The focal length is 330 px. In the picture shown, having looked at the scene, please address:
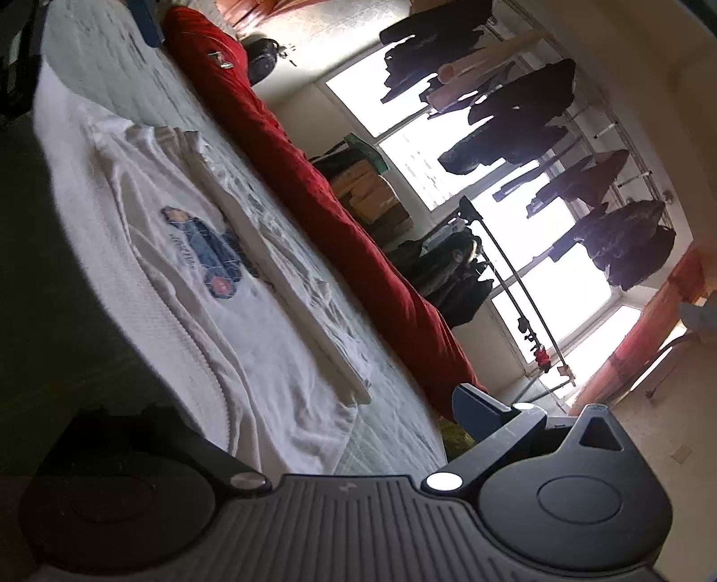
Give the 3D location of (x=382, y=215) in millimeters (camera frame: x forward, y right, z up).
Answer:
(1939, 219, 548)

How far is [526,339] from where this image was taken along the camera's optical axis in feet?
7.50

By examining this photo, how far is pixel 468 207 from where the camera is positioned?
180.4 centimetres

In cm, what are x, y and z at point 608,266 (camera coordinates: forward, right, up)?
(163.7, 167.7, 26.1)

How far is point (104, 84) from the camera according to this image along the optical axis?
25.6 cm

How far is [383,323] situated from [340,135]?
211.8 cm

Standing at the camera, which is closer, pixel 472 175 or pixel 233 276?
pixel 233 276

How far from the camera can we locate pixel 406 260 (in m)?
2.06

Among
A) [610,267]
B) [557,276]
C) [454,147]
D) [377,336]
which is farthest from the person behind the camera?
[557,276]

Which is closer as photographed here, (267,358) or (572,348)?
(267,358)

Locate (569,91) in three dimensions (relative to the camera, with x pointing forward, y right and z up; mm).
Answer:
(1418, 1413, 1371)

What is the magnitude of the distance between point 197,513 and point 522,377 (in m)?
2.92

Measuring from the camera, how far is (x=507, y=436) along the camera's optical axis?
0.07 meters

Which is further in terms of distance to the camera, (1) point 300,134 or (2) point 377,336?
(1) point 300,134

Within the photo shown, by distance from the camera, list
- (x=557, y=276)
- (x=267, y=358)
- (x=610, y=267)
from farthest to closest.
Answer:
(x=557, y=276), (x=610, y=267), (x=267, y=358)

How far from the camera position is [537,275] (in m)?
2.42

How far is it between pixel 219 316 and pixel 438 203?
2.50 m

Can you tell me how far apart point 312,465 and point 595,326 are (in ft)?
10.18

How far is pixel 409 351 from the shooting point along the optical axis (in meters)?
0.85

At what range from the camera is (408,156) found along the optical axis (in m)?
2.42

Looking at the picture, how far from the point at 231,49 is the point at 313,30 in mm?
1150

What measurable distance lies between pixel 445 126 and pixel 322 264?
2261 millimetres

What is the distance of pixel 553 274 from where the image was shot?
239.0cm
